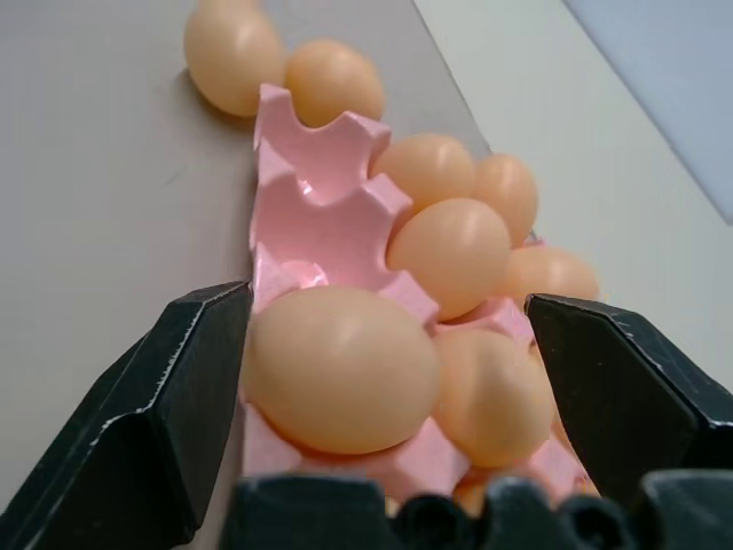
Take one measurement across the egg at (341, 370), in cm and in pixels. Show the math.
True span ≈ 3.8 cm
Edge pixels: (330, 452), (353, 288)
Span in the image = √((353 − 330)² + (452 − 288)²) = 166 px
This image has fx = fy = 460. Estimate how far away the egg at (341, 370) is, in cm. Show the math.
Depth = focal length × true span / span in the image = 460 × 3.8 / 166 = 10.5 cm
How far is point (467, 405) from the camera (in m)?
0.117
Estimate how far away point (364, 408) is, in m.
0.101
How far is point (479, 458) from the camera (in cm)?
11.7
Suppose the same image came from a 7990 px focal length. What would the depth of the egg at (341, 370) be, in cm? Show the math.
Depth = focal length × true span / span in the image = 7990 × 3.8 / 166 = 182.9 cm
